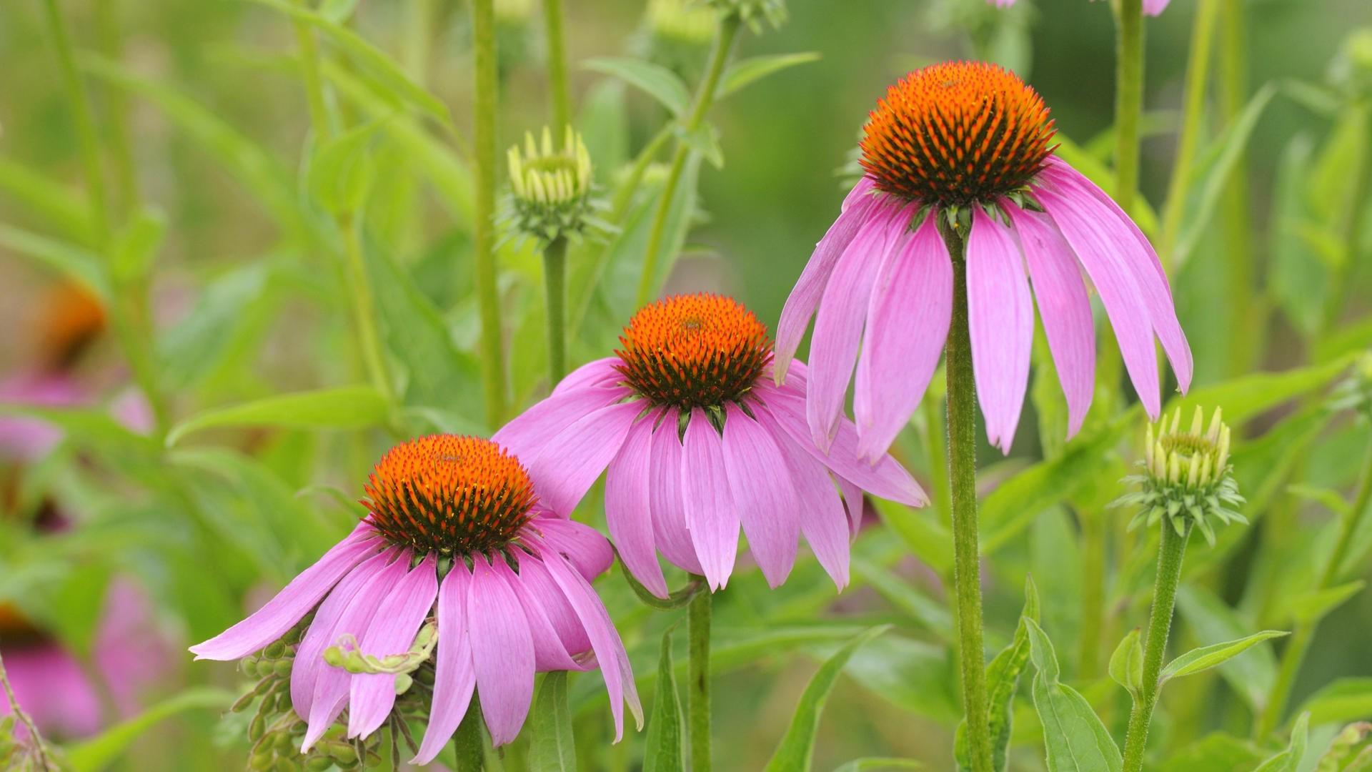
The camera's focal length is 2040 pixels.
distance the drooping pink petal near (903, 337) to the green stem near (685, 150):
13.3 centimeters
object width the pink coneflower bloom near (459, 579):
6.9 centimeters
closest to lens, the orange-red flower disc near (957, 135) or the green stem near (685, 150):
The orange-red flower disc
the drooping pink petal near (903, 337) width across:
1.2 centimeters
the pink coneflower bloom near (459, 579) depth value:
33.1 centimeters
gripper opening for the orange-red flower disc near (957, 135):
3.0 centimeters
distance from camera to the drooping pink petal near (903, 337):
30.7 centimeters
